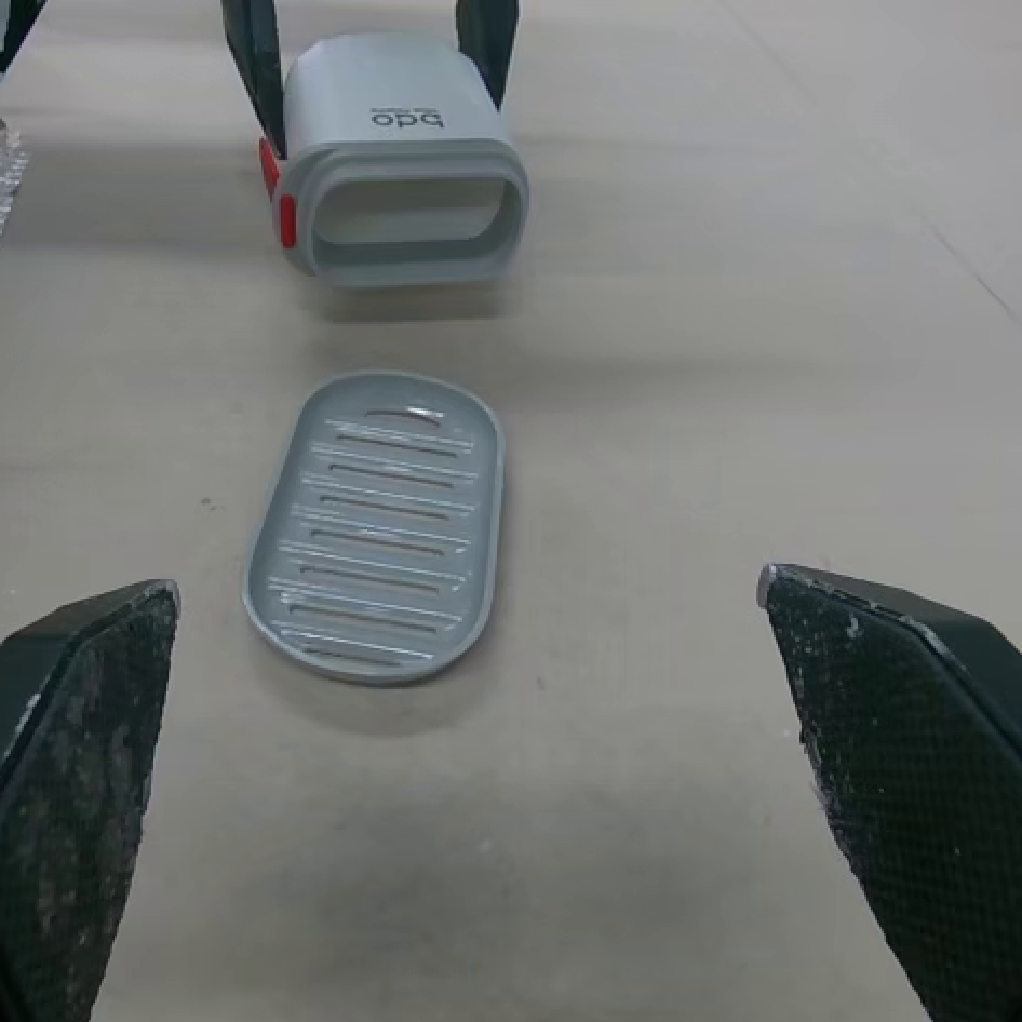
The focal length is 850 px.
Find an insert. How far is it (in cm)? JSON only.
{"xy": [379, 528], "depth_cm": 20.4}
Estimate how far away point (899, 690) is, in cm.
7.4
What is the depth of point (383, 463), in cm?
21.7
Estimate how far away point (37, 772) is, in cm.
6.3
